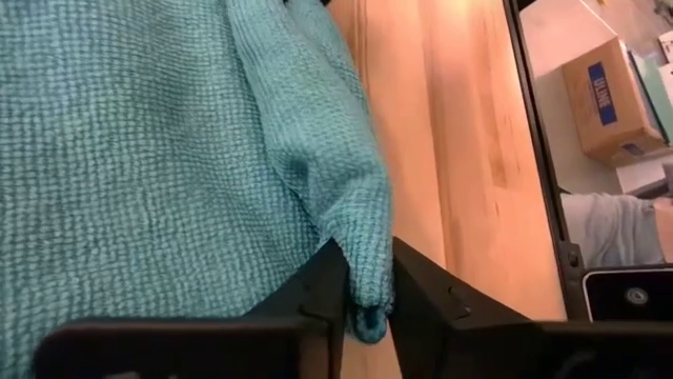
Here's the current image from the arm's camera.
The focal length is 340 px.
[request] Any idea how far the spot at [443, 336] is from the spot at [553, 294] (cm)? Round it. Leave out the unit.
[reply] 18
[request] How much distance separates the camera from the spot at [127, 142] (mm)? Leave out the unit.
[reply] 90
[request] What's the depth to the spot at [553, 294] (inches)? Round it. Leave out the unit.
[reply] 8
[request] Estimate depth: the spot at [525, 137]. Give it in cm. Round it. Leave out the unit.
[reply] 23
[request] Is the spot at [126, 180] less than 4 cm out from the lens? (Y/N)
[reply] N.
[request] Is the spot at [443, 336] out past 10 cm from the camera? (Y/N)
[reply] N.
